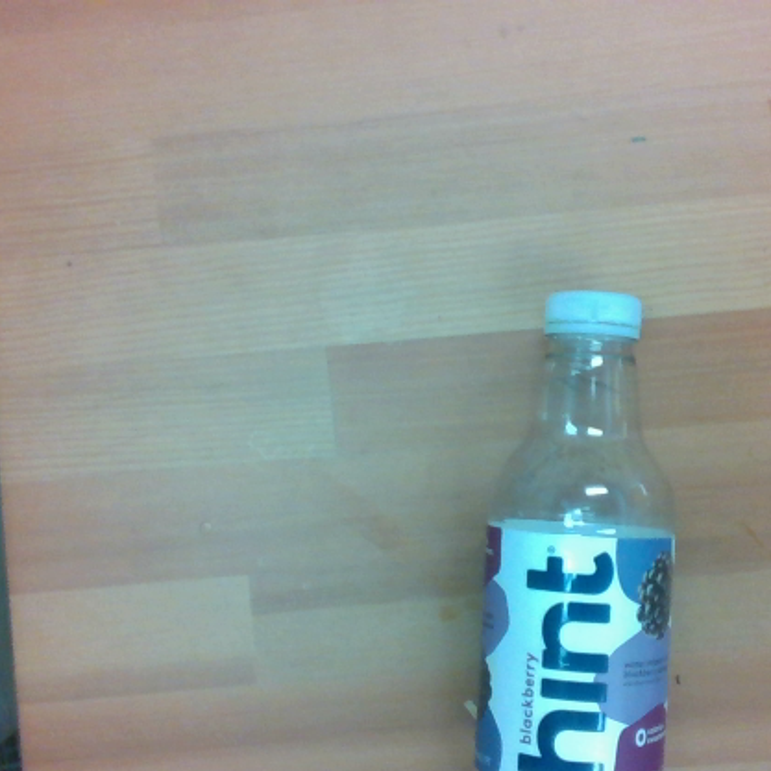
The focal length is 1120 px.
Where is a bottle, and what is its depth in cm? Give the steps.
Pixel: (581, 513)
Edges: (487, 583), (669, 593)
Apparent size = √((669 - 487)² + (593 - 583)²) = 182 px
Actual size ≈ 6.0 cm
Depth = focal length × actual size / apparent size = 1120 × 6.0 / 182 = 36.9 cm
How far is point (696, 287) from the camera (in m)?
0.417
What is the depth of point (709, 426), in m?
0.416
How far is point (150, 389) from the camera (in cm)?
41.9
